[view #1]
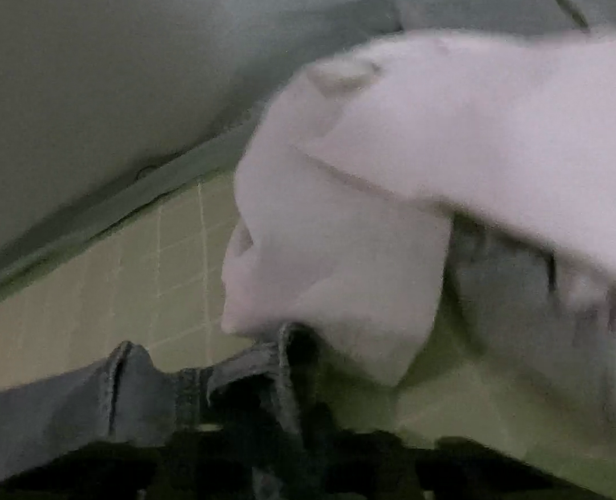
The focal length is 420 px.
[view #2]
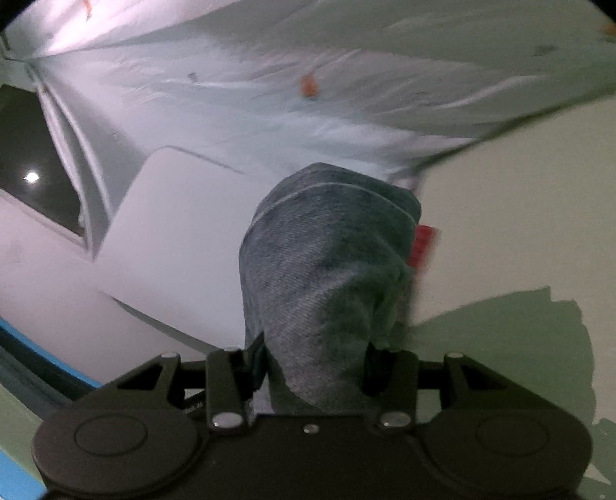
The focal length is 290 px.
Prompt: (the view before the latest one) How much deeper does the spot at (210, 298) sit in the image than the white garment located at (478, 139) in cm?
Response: 7.2 cm

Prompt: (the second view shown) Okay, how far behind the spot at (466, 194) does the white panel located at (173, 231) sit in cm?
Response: 15.8 cm

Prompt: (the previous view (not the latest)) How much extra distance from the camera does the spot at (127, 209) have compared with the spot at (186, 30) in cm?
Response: 6.6 cm

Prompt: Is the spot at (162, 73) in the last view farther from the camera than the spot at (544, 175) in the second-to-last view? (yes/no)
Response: Yes

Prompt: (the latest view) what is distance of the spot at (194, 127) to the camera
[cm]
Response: 54.0 cm

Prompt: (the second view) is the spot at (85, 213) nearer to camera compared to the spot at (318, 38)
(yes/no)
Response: No

